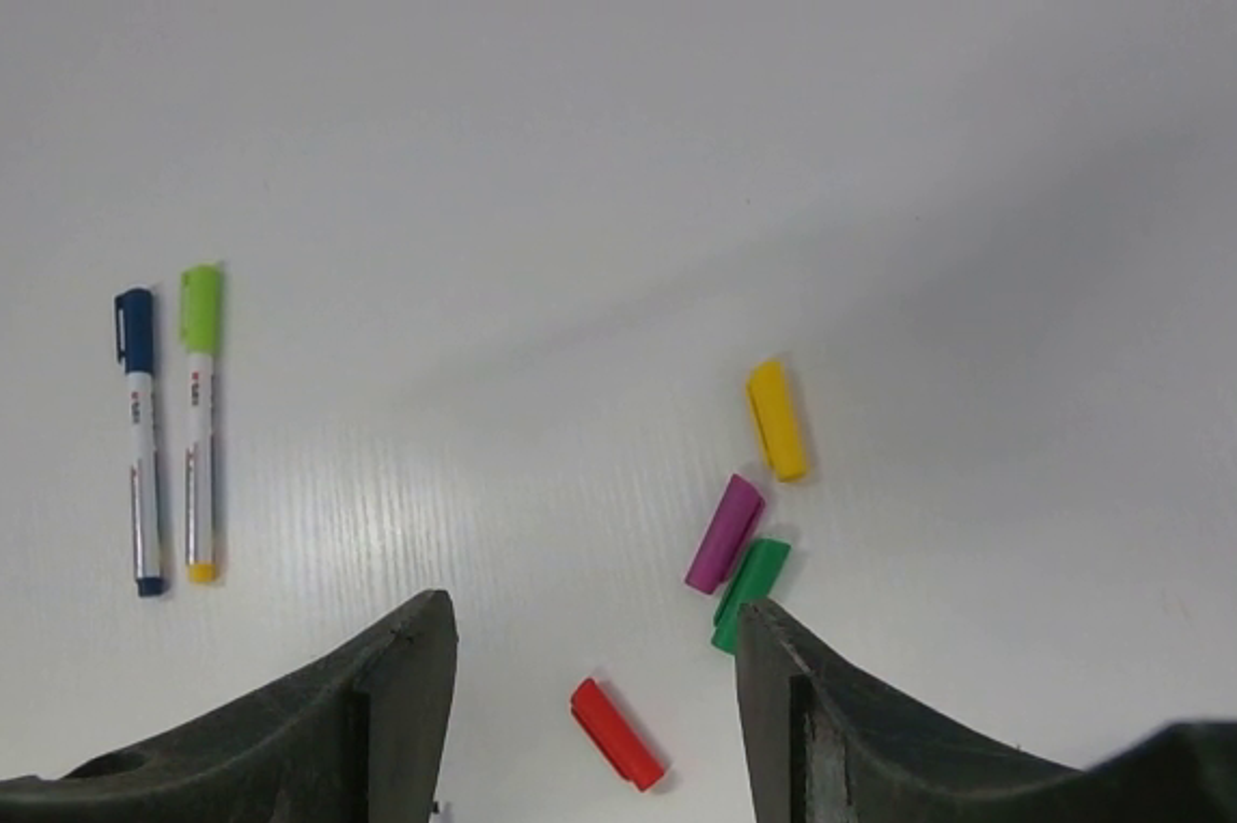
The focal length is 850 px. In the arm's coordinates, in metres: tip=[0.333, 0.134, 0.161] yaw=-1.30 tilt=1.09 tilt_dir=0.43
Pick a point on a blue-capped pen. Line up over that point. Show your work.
Blue-capped pen: at (134, 354)
Going straight down, the gripper lands at: (749, 635)
Error right in the image ≈ -0.265 m
Error up in the image ≈ 0.125 m
Image right, in the arm's axes = (cos(yaw), sin(yaw)) = (cos(-1.30), sin(-1.30)) = (0.267, -0.964)
Image up, in the arm's axes = (-sin(yaw), cos(yaw)) = (0.964, 0.267)
Move = error right × image right + error up × image up = -0.265 × (0.267, -0.964) + 0.125 × (0.964, 0.267) = (0.050, 0.289) m
New position = tip + move = (0.333, 0.134) + (0.050, 0.289) = (0.383, 0.423) m
Distance to move = √(0.050² + 0.289²) = 0.293 m
Lined up before moving (within 0.02 m)? 0.293 ≥ 0.02, so no
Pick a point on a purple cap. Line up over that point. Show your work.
Purple cap: at (744, 505)
Going straight down, the gripper lands at: (749, 635)
Error right in the image ≈ 0.001 m
Error up in the image ≈ 0.044 m
Image right, in the arm's axes = (cos(yaw), sin(yaw)) = (cos(-1.30), sin(-1.30)) = (0.267, -0.964)
Image up, in the arm's axes = (-sin(yaw), cos(yaw)) = (0.964, 0.267)
Move = error right × image right + error up × image up = 0.001 × (0.267, -0.964) + 0.044 × (0.964, 0.267) = (0.043, 0.011) m
New position = tip + move = (0.333, 0.134) + (0.043, 0.011) = (0.376, 0.145) m
Distance to move = √(0.043² + 0.011²) = 0.044 m
Lined up before moving (within 0.02 m)? 0.044 ≥ 0.02, so no
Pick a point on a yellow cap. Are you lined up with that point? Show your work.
Yellow cap: at (768, 388)
Going straight down, the gripper lands at: (749, 635)
Error right in the image ≈ 0.011 m
Error up in the image ≈ 0.084 m
Image right, in the arm's axes = (cos(yaw), sin(yaw)) = (cos(-1.30), sin(-1.30)) = (0.267, -0.964)
Image up, in the arm's axes = (-sin(yaw), cos(yaw)) = (0.964, 0.267)
Move = error right × image right + error up × image up = 0.011 × (0.267, -0.964) + 0.084 × (0.964, 0.267) = (0.084, 0.012) m
New position = tip + move = (0.333, 0.134) + (0.084, 0.012) = (0.417, 0.146) m
Distance to move = √(0.084² + 0.012²) = 0.085 m
Lined up (within 0.02 m)? 0.085 ≥ 0.02, so no
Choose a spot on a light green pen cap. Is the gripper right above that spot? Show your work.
Light green pen cap: at (203, 281)
Going straight down, the gripper lands at: (749, 635)
Error right in the image ≈ -0.234 m
Error up in the image ≈ 0.156 m
Image right, in the arm's axes = (cos(yaw), sin(yaw)) = (cos(-1.30), sin(-1.30)) = (0.267, -0.964)
Image up, in the arm's axes = (-sin(yaw), cos(yaw)) = (0.964, 0.267)
Move = error right × image right + error up × image up = -0.234 × (0.267, -0.964) + 0.156 × (0.964, 0.267) = (0.088, 0.267) m
New position = tip + move = (0.333, 0.134) + (0.088, 0.267) = (0.421, 0.401) m
Distance to move = √(0.088² + 0.267²) = 0.281 m
Lined up (within 0.02 m)? 0.281 ≥ 0.02, so no
